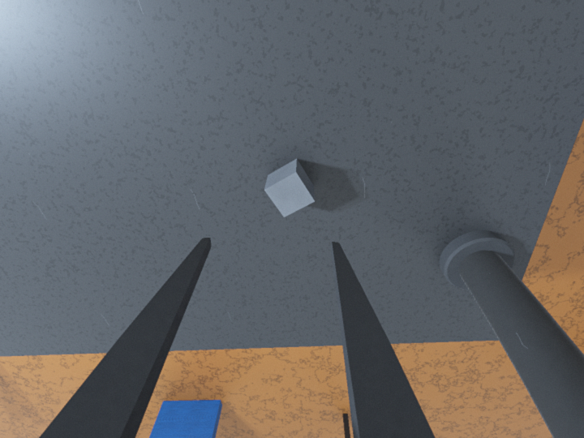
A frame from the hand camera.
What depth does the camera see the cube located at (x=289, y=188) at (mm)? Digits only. 339
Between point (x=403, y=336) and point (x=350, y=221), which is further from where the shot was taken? point (x=403, y=336)
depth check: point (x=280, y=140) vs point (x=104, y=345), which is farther point (x=104, y=345)
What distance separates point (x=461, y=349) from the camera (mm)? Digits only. 1674
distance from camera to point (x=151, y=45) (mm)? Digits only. 308
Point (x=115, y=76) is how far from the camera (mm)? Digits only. 324
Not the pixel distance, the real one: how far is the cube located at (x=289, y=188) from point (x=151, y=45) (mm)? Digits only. 199
